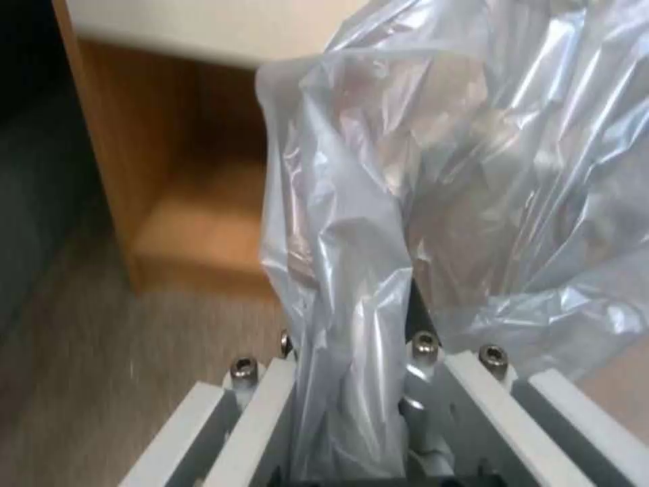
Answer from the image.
Q1. How far from the camera would you say the table seen at [176, 196] is (centimetres)? Digits only.
A1. 50.6

Q2. Which has the larger distance to the camera, the point at [194, 258] or the point at [306, 47]?
A2. point at [194, 258]

Q3. The table seen at [176, 196] to the point at [306, 47], how far (centimetres)? Digits only.
A3. 30.6

